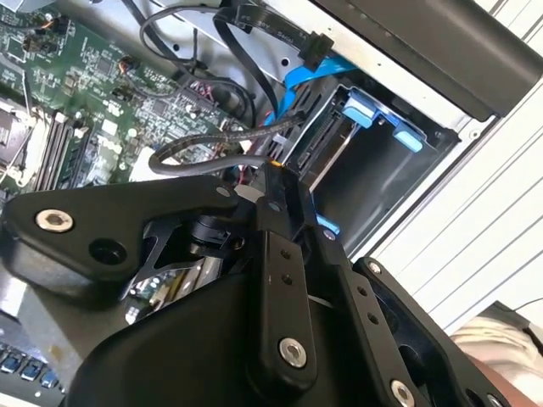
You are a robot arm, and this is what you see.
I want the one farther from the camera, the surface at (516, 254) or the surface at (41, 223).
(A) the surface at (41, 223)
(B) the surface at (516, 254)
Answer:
B
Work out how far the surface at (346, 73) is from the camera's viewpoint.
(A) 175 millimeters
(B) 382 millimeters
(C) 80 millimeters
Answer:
A
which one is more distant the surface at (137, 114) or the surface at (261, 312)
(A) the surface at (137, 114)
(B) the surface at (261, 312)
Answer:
A
